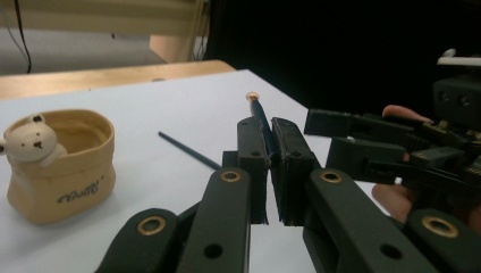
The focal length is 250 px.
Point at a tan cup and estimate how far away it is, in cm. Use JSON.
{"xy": [53, 190], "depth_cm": 19.8}
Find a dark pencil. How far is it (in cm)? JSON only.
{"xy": [194, 154], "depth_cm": 34.2}
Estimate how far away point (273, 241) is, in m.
0.28
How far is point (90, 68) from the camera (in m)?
1.72
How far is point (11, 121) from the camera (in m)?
0.30
